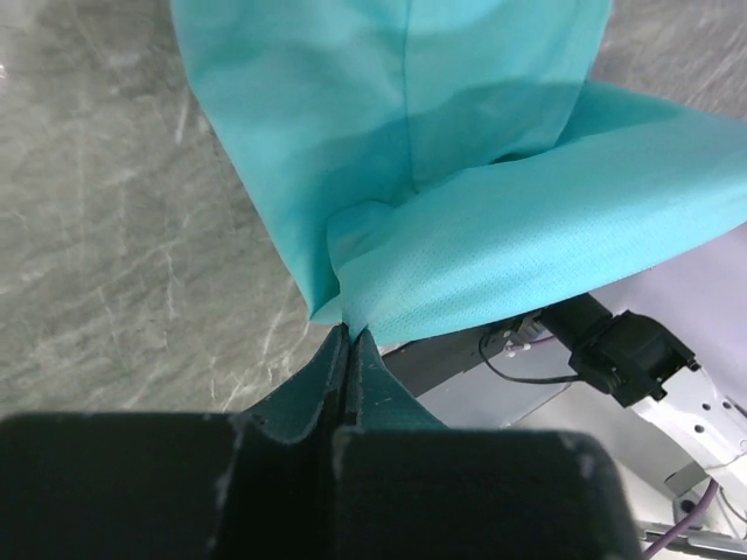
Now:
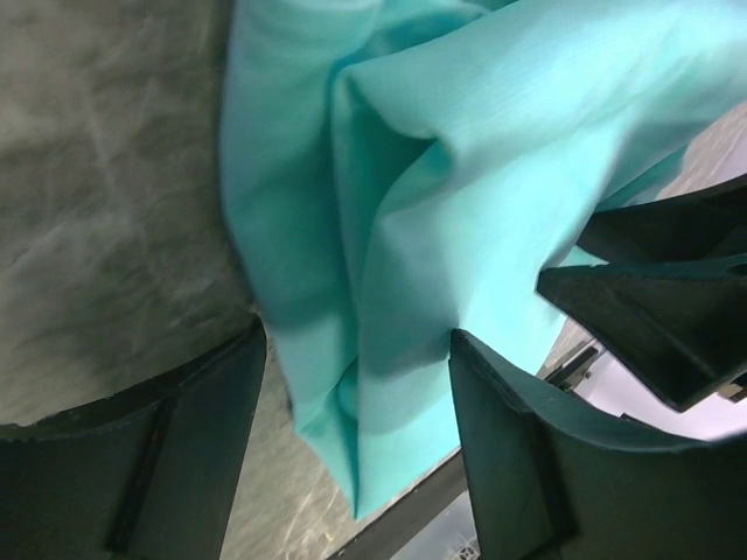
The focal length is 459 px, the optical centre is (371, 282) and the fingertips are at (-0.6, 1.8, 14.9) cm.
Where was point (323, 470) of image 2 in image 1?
[291, 288]
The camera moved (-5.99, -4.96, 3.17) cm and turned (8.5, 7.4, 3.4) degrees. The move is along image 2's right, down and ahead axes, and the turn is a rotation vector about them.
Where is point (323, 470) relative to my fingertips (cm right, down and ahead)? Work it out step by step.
In image 1: (291, 288)
Lens distortion: small
Without the rotation = (291, 288) rotated by (-8.5, -7.4, -3.4) degrees = (229, 365)
Shift in y = 365 − 470 = -105 px
Pixels from centre = 365 − 282 = 83 px
Depth = (focal length × move down − pixels from centre × move ahead) / shift = (459 × (-4.96) − 83 × 3.17) / (-105) = (-2276.64 − 263.11) / (-105) = -2539.75 / (-105) = 24.2 cm
Right of the camera = (x − centre x) × depth / focal length = (323 − 371) × 24.2 / 459 = -2.5 cm
Down from the camera = (y − centre y) × depth / focal length = (470 − 282) × 24.2 / 459 = 9.9 cm
From the fingertips = (right, down, depth) − fingertips = (-2.5, 9.9, 24.2) − (-0.6, 1.8, 14.9) = (-1.9, 8.1, 9.3) cm
Between the fingers? no
